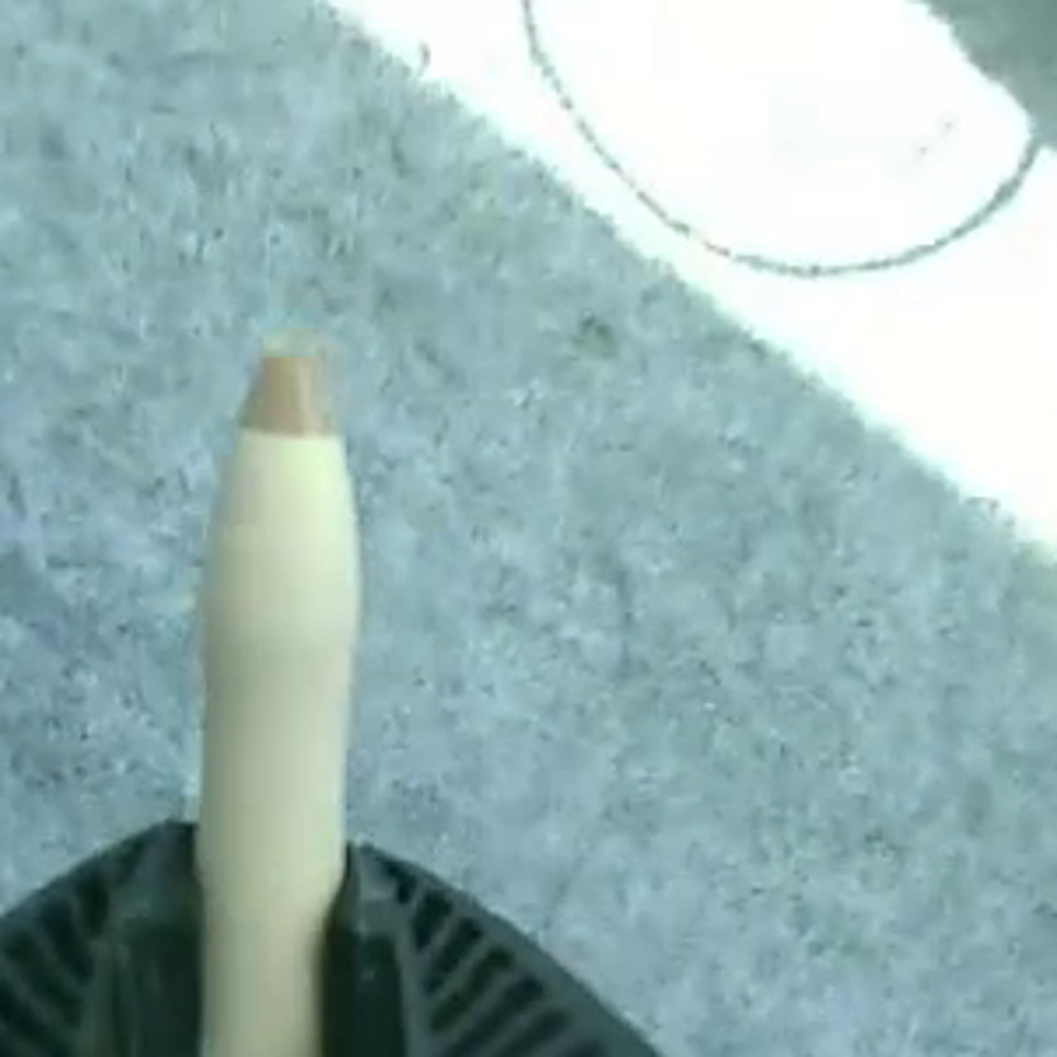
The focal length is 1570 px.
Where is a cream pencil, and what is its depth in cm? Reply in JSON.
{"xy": [274, 586], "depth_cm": 10.7}
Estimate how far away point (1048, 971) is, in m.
0.258
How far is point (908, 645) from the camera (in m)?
0.261
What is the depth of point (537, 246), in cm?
25.9
